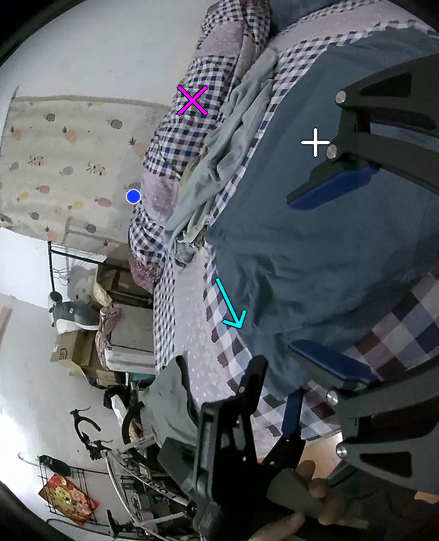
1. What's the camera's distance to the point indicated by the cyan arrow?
24.8 centimetres
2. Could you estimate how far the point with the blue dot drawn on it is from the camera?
128.5 centimetres
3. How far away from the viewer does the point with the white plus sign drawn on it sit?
20.1 centimetres
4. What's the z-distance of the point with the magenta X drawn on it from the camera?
63.7 centimetres
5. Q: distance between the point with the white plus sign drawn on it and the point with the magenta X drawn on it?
76.7 centimetres
